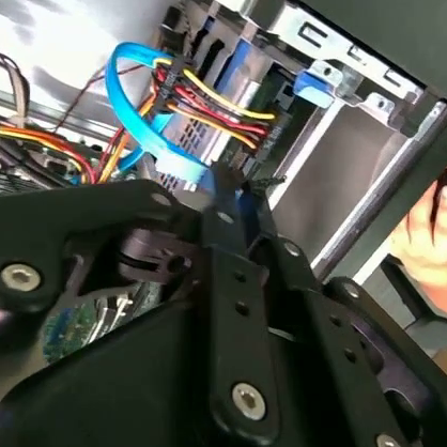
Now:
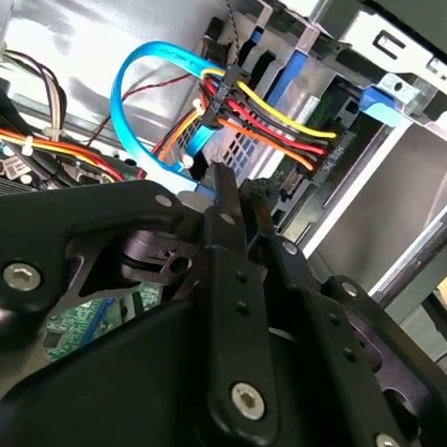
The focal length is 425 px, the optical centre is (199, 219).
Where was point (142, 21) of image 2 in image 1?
[102, 12]
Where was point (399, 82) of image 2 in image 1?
[328, 68]
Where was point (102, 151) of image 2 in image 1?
[68, 137]
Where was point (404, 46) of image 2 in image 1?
[326, 36]
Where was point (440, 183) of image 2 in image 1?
[375, 158]
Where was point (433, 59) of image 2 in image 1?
[353, 47]
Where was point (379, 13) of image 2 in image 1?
[301, 7]
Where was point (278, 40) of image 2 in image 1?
[226, 29]
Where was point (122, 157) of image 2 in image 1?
[88, 143]
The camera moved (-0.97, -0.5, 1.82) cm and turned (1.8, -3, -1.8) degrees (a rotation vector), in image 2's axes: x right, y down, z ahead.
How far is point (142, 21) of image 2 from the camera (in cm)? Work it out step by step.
Match in image 1: (102, 12)
Lens distortion: small
Corrected for the turn = (102, 12) rotated by (-1.8, 3, 1.8) degrees = (133, 28)
Shift in x = 133 - 142 = -9 px, too small to triangulate
Depth by eye: about 27.0 cm
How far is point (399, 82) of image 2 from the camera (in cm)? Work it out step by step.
Match in image 1: (328, 68)
Lens distortion: small
Corrected for the turn = (328, 68) rotated by (-1.8, 3, 1.8) degrees = (356, 85)
Shift in x = 356 - 399 = -43 px
Pixels from centre = 356 - 199 = 157 px
Depth = (focal length * move right - pixels from centre * move ahead) / shift = (425 * (-0.97) - 157 * 1.82) / (-43) = (-412.25 - 285.74) / (-43) = -697.99 / (-43) = 16.2 cm
